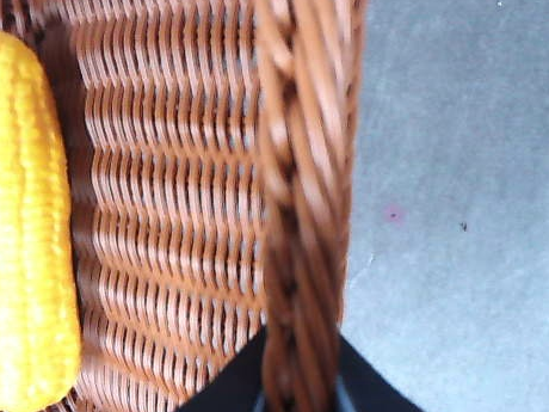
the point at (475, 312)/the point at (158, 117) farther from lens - The point at (475, 312).
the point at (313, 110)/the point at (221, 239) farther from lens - The point at (221, 239).
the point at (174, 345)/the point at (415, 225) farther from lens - The point at (415, 225).
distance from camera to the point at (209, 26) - 173 millimetres.
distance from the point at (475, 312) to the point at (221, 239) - 170 millimetres.
